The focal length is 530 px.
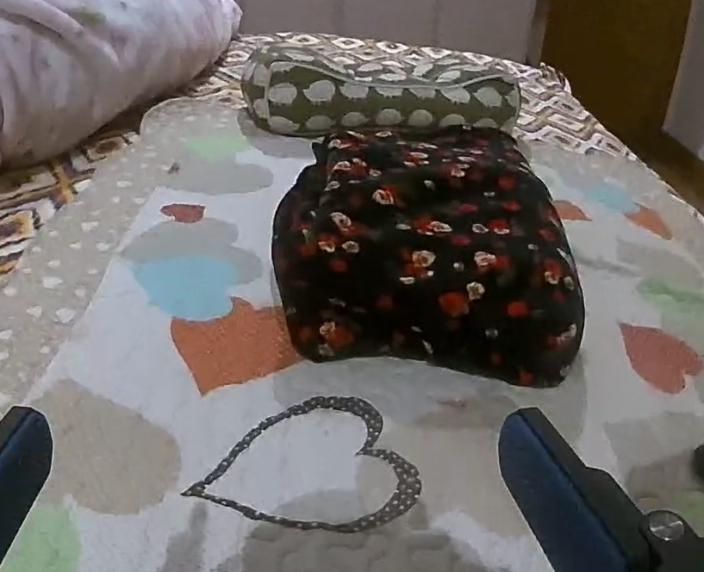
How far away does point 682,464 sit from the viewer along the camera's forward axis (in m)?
0.328

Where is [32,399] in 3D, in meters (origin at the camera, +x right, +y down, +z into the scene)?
(-0.207, 0.078, 0.298)

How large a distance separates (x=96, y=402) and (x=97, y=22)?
52.2 cm

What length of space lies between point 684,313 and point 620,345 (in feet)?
0.418

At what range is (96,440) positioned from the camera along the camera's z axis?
0.285 metres

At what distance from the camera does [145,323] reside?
384 mm

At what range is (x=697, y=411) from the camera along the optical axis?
0.374 m

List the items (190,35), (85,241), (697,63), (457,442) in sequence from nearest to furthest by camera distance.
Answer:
(457,442) → (85,241) → (190,35) → (697,63)

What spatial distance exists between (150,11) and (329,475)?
73.9cm

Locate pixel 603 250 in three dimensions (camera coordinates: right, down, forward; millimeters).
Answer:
(299, -38, 576)

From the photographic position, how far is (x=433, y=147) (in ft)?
1.724

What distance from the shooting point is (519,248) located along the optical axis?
1.246 ft

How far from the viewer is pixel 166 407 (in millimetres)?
323

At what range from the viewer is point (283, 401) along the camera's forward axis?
1.133ft

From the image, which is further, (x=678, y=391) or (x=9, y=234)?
(x=9, y=234)

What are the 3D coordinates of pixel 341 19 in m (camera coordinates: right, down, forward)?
(-0.018, -1.165, 2.124)

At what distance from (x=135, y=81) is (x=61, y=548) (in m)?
0.666

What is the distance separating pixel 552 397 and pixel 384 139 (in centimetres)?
29.5

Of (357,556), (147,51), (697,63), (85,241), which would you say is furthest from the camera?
(697,63)

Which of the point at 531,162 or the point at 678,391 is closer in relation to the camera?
the point at 678,391

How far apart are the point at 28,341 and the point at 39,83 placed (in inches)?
13.58

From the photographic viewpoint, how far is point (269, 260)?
0.478 meters

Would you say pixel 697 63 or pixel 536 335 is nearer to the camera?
pixel 536 335
